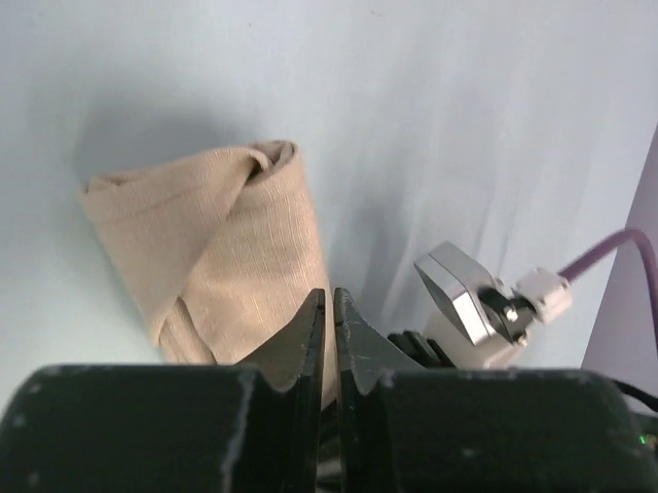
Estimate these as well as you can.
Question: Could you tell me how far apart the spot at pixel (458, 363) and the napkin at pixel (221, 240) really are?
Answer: 15.1 centimeters

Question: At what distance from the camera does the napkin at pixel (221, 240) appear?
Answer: 15.6 centimeters

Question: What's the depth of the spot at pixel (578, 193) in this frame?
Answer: 47.9 centimeters

